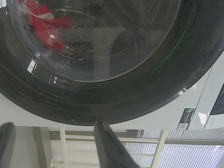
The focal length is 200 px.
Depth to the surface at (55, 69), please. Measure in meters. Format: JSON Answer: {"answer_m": 0.444}
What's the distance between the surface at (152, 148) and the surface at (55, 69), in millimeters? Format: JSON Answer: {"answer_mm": 1530}
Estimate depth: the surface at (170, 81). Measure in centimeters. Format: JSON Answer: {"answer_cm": 43.1}
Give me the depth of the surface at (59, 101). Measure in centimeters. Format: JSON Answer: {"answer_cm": 43.7}
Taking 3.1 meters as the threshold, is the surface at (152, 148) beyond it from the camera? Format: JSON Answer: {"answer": false}
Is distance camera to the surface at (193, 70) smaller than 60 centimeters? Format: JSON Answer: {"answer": true}
